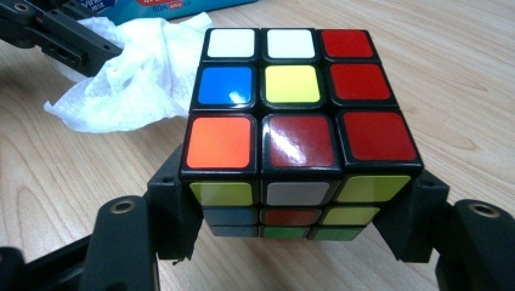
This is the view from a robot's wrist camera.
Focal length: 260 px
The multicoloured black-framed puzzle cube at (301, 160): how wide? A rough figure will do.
Something like 5 centimeters.
